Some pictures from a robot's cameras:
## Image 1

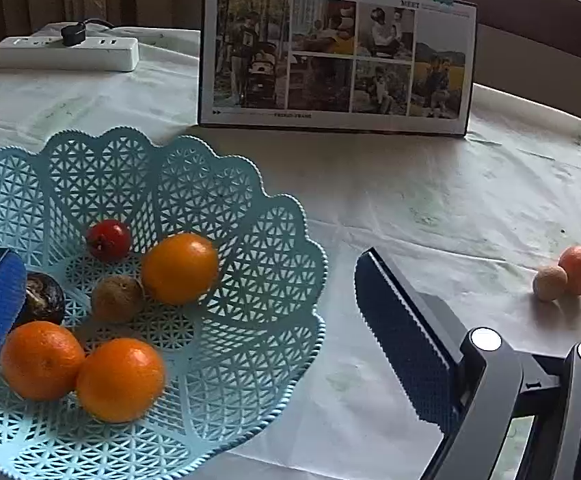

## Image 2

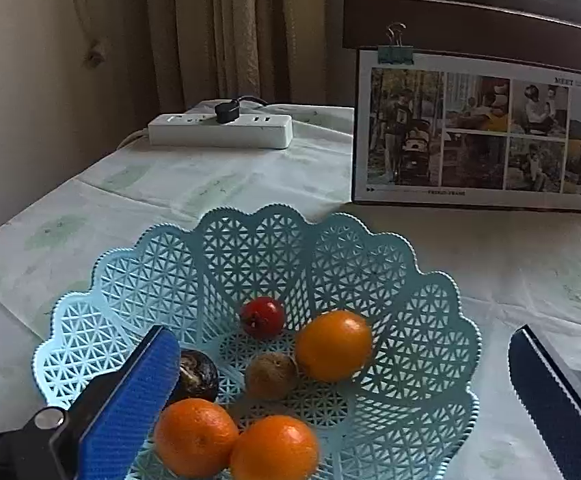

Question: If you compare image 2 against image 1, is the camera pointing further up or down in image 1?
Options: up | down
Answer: down

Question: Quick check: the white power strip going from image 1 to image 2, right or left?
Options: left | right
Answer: right

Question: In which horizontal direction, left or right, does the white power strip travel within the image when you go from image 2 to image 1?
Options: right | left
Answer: left

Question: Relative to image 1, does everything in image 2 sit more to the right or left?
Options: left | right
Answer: right

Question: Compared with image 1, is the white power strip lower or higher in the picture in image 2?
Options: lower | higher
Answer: lower

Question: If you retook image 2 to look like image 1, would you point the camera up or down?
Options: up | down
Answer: down

